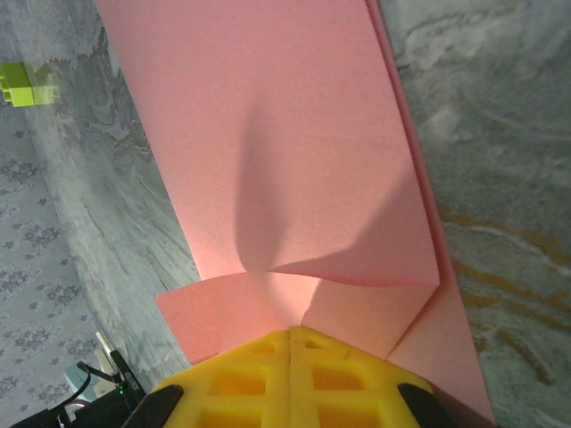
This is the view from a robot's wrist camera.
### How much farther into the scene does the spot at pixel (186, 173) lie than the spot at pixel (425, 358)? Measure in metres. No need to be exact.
Around 0.06 meters, I think.

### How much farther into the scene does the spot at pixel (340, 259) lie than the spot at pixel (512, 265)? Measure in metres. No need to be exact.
Around 0.03 meters, I think.

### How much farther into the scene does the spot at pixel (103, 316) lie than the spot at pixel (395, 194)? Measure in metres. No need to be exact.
Around 0.43 meters, I think.

